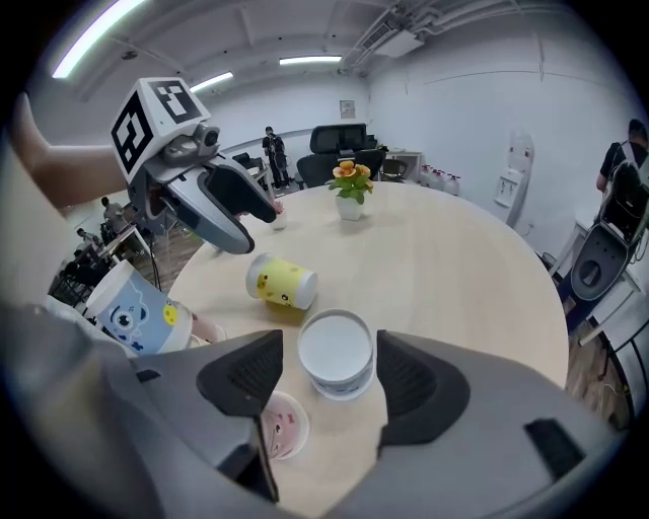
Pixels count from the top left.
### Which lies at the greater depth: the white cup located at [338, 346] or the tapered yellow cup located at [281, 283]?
The tapered yellow cup

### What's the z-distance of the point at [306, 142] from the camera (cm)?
372.2cm

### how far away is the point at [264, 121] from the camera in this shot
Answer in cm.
308.3cm

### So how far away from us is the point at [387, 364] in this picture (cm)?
7.3cm

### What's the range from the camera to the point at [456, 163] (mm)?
1749mm

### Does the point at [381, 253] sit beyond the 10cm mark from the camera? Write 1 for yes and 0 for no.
1

